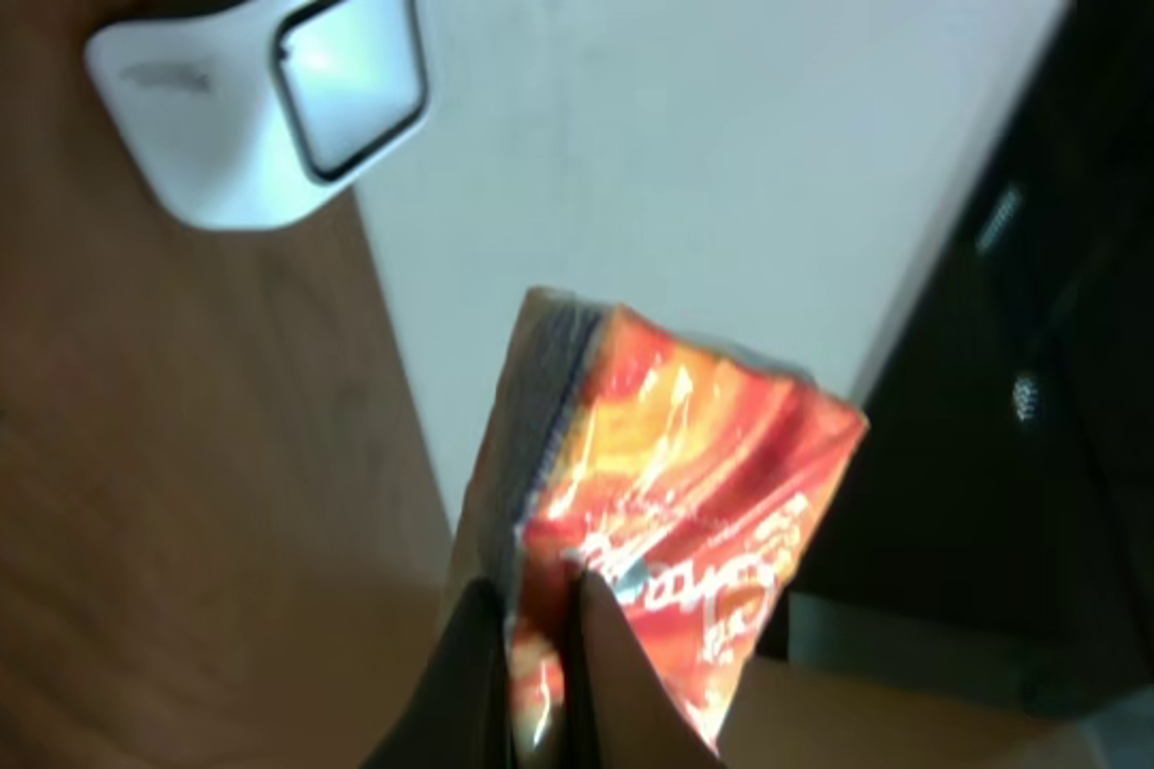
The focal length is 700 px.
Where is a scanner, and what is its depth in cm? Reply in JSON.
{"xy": [263, 97], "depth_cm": 25.9}
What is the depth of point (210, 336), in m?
0.345
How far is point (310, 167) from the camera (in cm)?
29.1
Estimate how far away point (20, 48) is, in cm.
22.9
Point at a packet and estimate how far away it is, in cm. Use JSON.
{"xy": [691, 503], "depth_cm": 9.5}
